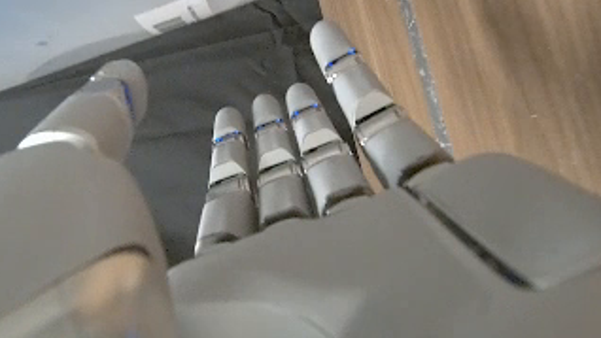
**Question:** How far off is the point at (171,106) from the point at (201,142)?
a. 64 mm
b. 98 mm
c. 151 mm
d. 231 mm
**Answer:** a

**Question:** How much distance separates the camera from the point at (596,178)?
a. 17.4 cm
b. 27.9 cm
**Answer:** a

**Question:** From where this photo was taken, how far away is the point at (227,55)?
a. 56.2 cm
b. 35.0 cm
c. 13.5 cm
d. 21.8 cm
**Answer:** a

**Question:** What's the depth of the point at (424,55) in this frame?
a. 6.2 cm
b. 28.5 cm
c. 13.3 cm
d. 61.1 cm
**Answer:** b

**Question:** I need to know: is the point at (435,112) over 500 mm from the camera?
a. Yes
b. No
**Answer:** b

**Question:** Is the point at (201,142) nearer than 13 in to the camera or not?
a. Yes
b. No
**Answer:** b

